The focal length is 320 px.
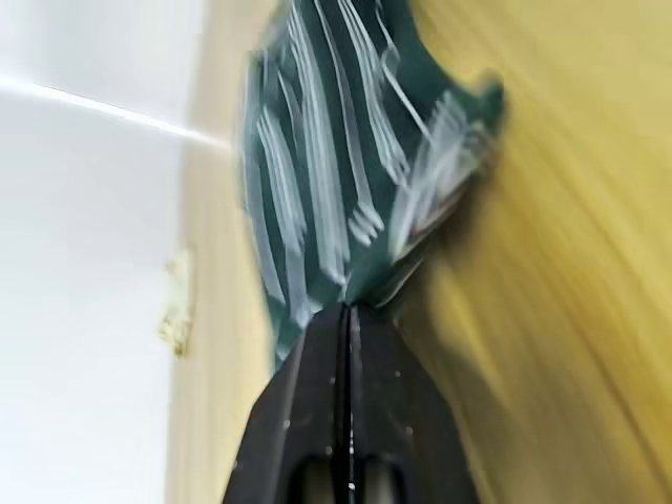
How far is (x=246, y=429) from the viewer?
5.9cm

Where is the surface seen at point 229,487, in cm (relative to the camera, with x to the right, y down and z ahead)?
(-1.8, 3.5, 5.1)

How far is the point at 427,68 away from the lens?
0.11 m

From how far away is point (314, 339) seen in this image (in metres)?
0.07

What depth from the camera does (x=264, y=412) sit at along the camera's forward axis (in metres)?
0.06

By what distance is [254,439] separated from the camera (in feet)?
0.18

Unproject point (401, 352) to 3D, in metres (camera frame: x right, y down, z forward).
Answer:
(0.013, 0.017, 0.069)

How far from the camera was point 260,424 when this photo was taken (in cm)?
5.8

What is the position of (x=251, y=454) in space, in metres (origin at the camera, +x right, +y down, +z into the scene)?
(-0.016, 0.031, 0.054)

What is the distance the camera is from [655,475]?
0.07 meters

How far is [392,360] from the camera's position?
0.07 meters

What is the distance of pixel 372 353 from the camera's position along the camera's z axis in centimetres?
6.8
